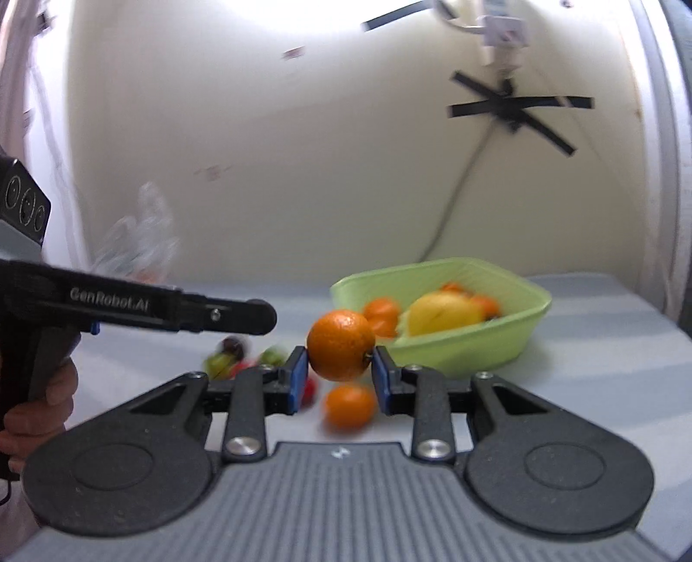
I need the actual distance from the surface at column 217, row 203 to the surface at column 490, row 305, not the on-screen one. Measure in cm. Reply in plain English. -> Roughly 47.7 centimetres in a straight line.
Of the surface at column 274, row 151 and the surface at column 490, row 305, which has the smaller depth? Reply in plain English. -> The surface at column 490, row 305 is the nearer one.
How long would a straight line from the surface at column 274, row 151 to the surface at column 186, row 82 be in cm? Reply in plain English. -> About 25.2 centimetres apart.
